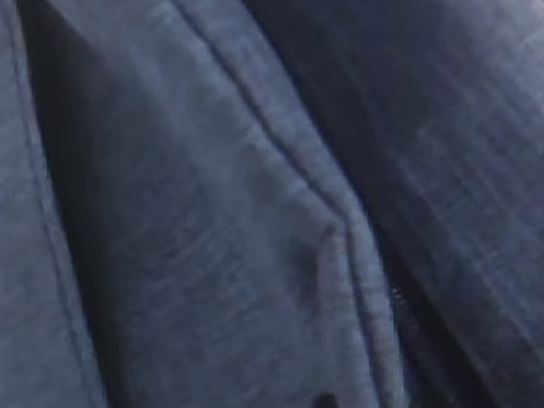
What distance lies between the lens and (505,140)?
0.103m

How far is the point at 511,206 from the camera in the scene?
0.103 m

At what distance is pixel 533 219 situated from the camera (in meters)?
0.103

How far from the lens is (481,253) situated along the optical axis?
0.104 metres
